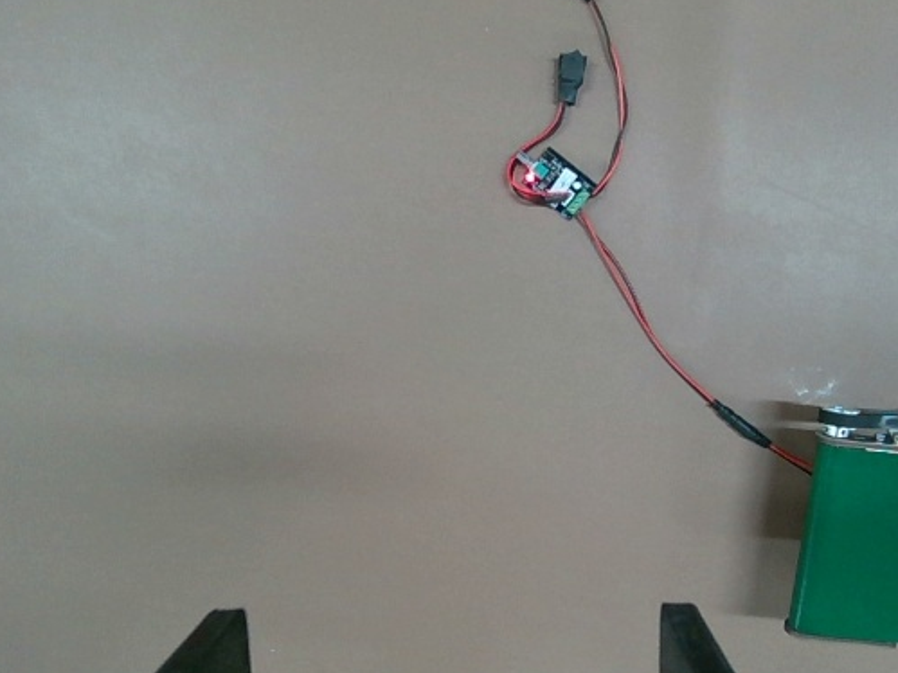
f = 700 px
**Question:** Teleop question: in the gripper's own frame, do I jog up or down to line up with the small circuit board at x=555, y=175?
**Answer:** up

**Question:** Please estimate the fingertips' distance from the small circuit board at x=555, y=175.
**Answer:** 43.3 cm

